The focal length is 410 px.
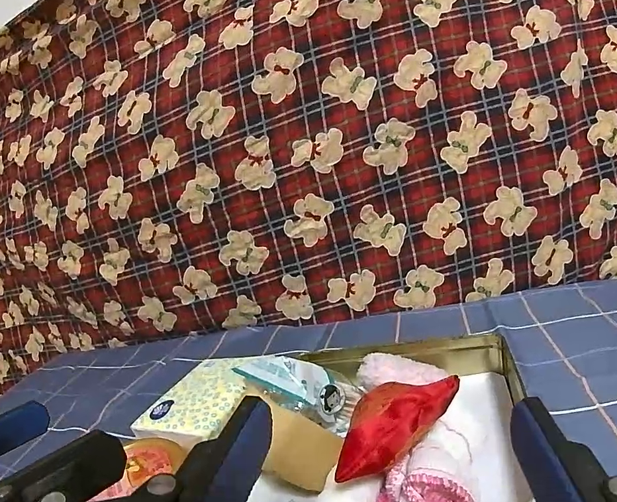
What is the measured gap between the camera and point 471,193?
51.5 centimetres

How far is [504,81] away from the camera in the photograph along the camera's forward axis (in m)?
0.47

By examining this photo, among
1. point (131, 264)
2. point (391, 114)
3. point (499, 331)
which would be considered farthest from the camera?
point (131, 264)

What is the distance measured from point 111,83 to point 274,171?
1.111ft

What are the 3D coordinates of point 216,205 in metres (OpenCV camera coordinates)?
(-0.132, -0.065, 0.572)

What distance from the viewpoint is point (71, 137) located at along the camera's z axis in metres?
0.60

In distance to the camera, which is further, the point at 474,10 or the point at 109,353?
the point at 109,353

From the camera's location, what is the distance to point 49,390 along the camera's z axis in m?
0.55

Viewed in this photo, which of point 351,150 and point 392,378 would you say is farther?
point 351,150

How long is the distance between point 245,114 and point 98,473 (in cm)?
49.8

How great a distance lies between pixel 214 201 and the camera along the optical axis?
57.1cm

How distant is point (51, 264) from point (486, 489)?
2.514ft

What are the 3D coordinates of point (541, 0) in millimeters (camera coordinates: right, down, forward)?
(298, -366, 421)

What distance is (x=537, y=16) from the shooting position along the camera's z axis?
430 mm

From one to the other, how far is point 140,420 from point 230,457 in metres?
0.28

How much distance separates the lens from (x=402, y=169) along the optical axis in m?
0.53

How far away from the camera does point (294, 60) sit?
501 mm

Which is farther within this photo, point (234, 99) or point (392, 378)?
point (234, 99)

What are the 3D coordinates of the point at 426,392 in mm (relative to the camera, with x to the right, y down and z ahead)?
(60, 73, 195)

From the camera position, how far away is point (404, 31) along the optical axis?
481 mm

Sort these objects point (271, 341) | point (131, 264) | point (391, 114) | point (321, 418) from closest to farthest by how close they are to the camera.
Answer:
point (321, 418) < point (391, 114) < point (271, 341) < point (131, 264)

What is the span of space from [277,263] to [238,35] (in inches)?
13.14

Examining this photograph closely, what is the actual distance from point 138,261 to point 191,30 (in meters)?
0.36
